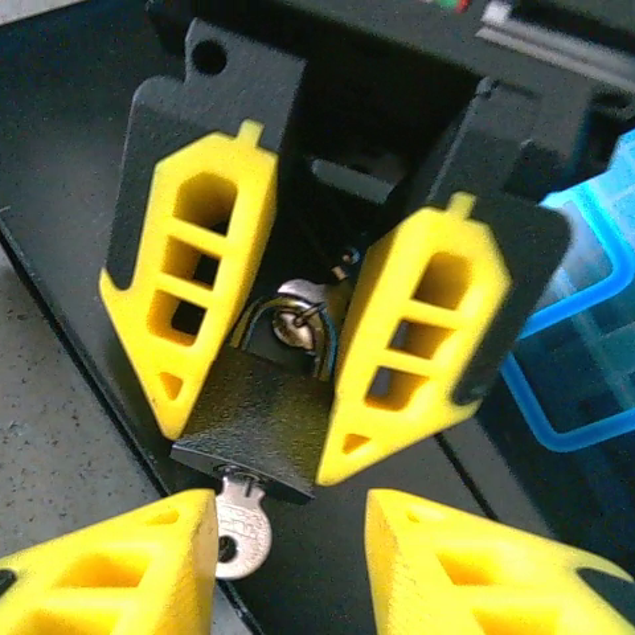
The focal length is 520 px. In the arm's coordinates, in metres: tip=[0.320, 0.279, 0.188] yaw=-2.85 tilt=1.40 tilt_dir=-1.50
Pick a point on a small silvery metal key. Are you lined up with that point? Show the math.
Small silvery metal key: pixel (233, 519)
Going straight down, the gripper lands: left of the picture
Error right in the picture ~ 0.004 m
Error up in the picture ~ 0.007 m
Picture right, in the arm's axes = (cos(yaw), sin(yaw)) = (cos(-2.85), sin(-2.85)) = (-0.958, -0.287)
Picture up, in the arm's axes = (-sin(yaw), cos(yaw)) = (0.287, -0.958)
Move = error right * picture right + error up * picture up = 0.004 * (-0.958, -0.287) + 0.007 * (0.287, -0.958) = (-0.002, -0.008) m
New position = tip + move = (0.320, 0.279) + (-0.002, -0.008) = (0.318, 0.271) m
Distance to move = sqrt((-0.002)**2 + (-0.008)**2) = 0.008 m
Lined up (within 0.02 m)? 0.008 < 0.02, so yes
